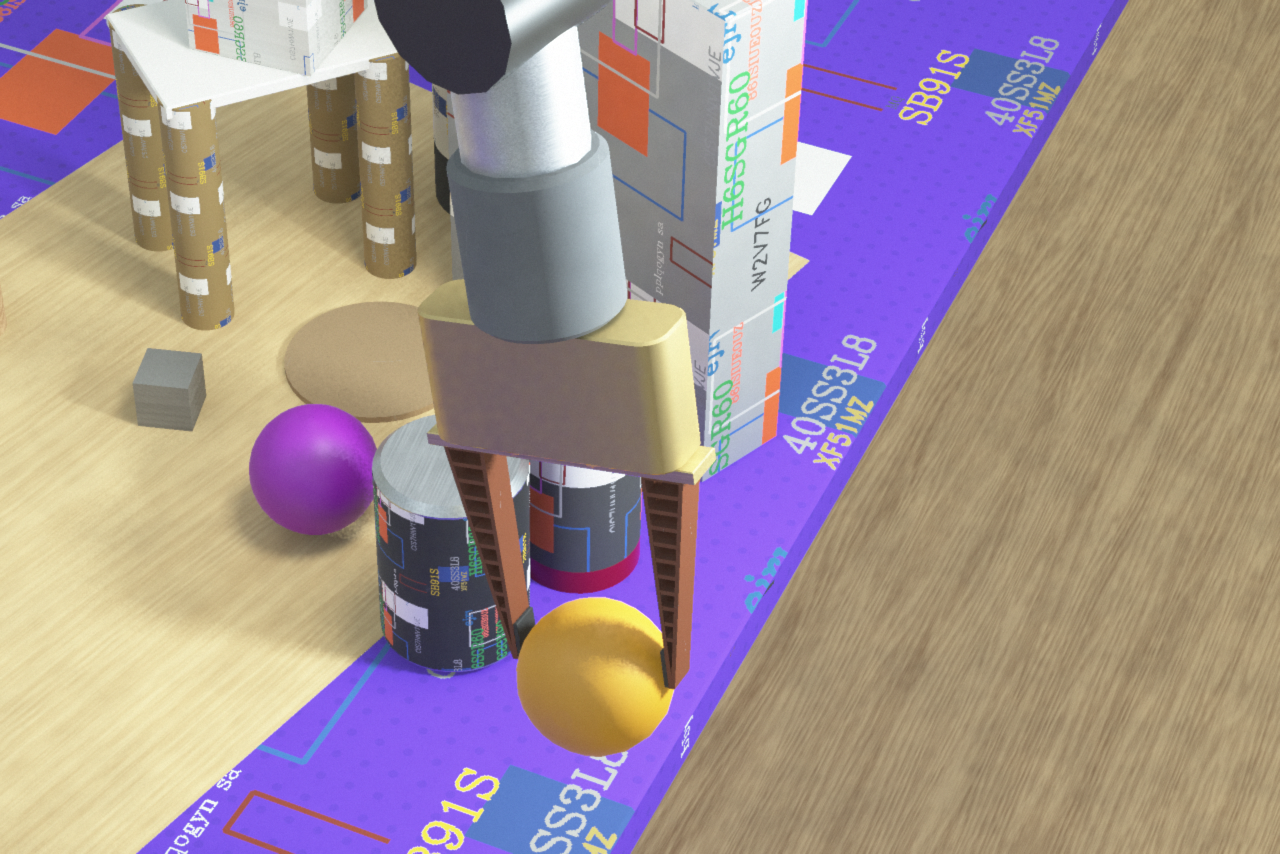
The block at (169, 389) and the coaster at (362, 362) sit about 0.11 m from each other.
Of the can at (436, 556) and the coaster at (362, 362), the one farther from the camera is the coaster.
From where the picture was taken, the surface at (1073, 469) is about 2.89 m away.
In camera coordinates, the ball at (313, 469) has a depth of 1.37 m.
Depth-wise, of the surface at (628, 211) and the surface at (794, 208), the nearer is the surface at (628, 211).
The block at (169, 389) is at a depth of 1.46 m.
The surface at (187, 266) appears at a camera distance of 1.51 m.
